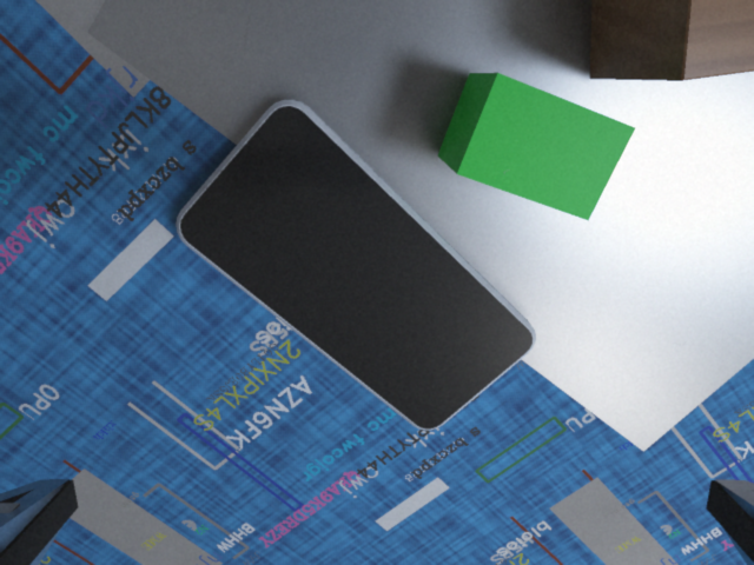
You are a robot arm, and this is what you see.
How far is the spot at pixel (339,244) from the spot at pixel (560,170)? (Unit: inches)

3.3

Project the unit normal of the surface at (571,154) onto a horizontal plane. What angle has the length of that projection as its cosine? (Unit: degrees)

90

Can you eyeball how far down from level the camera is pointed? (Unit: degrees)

68

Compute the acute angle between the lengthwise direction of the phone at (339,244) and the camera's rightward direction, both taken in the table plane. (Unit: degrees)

44

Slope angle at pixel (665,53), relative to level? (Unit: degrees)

90

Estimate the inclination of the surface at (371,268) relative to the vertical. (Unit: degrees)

90

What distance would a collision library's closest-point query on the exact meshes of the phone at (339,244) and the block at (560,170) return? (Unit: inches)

0.8

